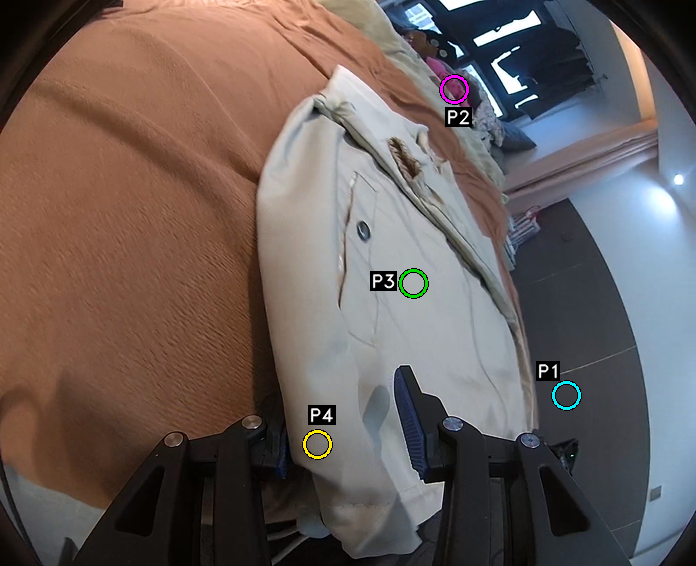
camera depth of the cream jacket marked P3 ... 22.6 cm
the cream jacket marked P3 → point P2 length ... 180.1 cm
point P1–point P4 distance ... 185.3 cm
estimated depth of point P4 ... 8.0 cm
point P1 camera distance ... 119.2 cm
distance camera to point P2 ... 122.6 cm
